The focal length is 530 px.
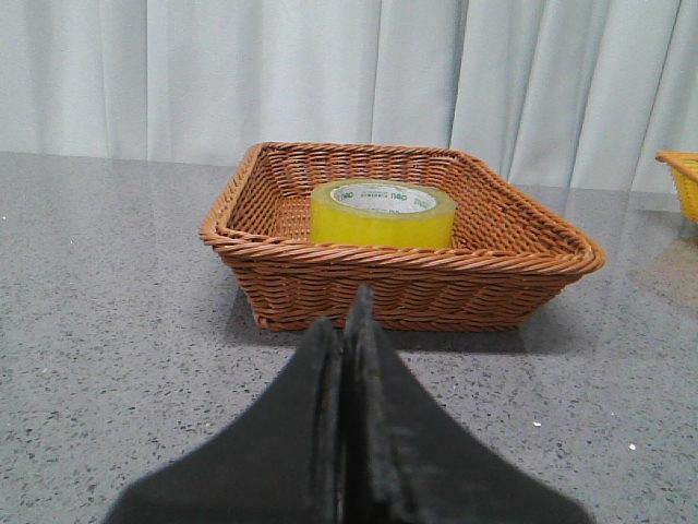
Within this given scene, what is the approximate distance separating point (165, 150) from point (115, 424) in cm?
58.5

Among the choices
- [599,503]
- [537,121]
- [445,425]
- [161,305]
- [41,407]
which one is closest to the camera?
[445,425]

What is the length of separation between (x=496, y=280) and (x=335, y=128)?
1.659 feet

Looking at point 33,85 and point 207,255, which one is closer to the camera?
point 207,255

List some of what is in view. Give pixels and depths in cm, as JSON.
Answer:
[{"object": "tape", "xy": [382, 213], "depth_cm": 36.9}, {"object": "grey speckled counter", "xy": [110, 361], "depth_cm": 29.5}, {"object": "brown wicker basket", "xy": [404, 286], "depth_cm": 30.9}]

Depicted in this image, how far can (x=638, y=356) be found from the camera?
340 millimetres

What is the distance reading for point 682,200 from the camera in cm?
61.7

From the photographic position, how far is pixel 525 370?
0.32m

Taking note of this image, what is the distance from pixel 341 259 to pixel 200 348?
4.01 inches

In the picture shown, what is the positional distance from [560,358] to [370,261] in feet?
0.46

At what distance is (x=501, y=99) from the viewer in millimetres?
758

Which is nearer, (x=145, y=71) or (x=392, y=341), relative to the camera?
(x=392, y=341)

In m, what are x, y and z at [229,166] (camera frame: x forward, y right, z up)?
(0.783, -0.176, 0.104)

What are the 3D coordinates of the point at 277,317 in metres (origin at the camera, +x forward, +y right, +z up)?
(0.328, -0.044, -0.049)

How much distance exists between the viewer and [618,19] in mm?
730

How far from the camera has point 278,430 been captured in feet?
0.24

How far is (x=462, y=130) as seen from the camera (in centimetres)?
76.7

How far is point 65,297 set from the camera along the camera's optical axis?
36.4cm
